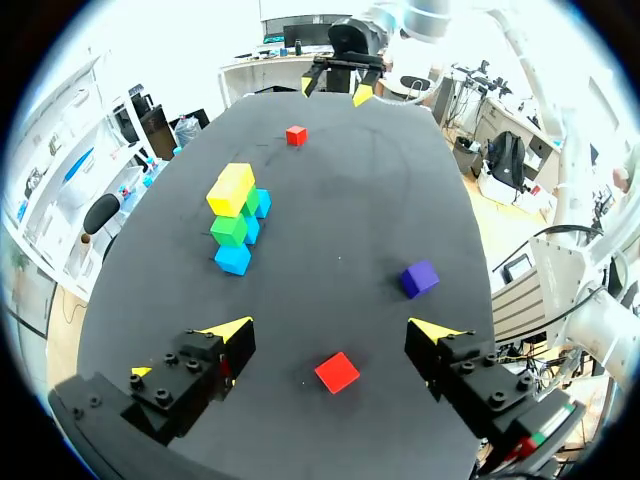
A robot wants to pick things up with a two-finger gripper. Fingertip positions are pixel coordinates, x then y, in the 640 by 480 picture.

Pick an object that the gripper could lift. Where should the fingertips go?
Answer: [[282, 140], [312, 137]]

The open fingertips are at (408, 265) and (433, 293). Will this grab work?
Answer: Yes

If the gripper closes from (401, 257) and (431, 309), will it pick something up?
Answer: Yes

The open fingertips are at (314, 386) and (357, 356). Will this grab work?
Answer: Yes

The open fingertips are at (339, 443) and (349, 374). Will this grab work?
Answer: No

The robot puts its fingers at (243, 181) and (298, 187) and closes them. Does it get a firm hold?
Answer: No

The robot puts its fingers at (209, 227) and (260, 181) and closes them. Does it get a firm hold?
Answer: Yes

